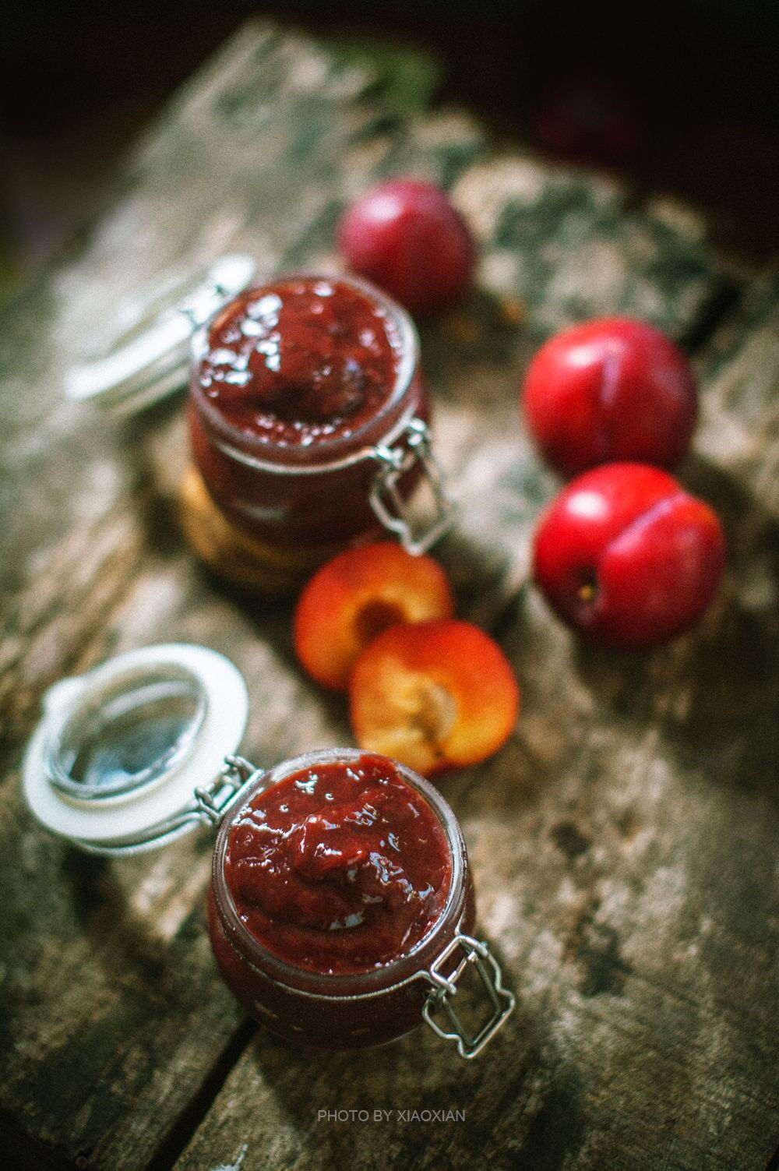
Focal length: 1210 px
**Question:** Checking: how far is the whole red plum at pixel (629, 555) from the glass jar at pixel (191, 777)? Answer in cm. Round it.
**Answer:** 14 cm

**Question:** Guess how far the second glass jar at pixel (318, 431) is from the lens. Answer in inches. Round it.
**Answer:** 14 in

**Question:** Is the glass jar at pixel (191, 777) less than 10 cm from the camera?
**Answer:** No

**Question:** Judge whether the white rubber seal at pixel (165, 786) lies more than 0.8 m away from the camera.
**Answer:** No

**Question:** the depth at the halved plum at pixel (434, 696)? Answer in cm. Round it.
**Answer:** 35 cm

